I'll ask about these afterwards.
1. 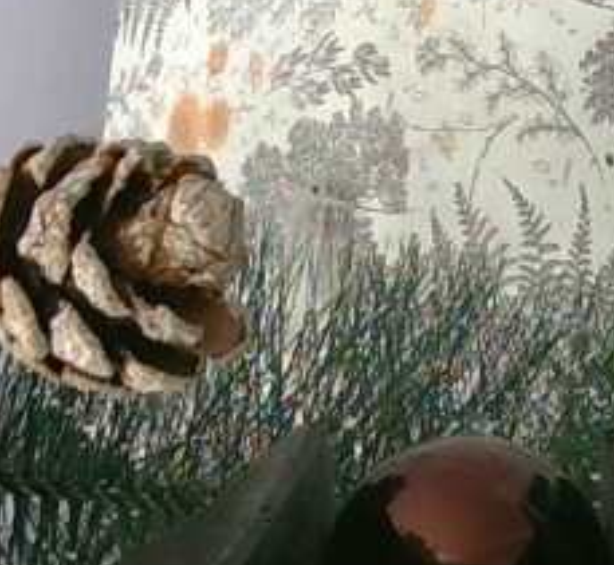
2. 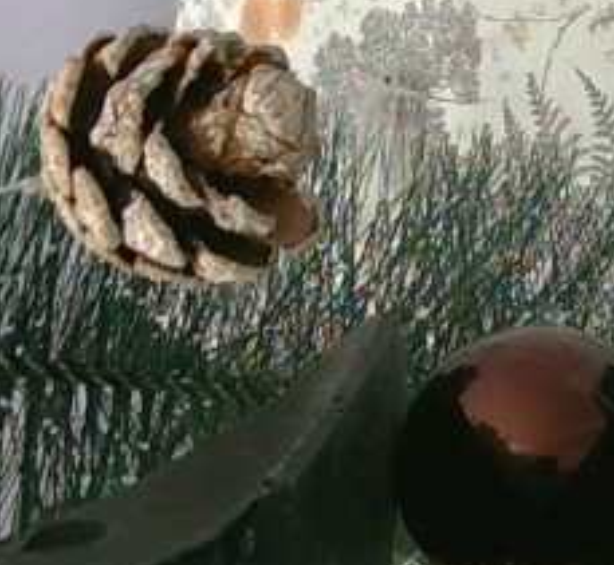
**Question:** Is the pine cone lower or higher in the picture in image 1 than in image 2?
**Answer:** lower

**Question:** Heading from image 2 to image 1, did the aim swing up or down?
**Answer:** up

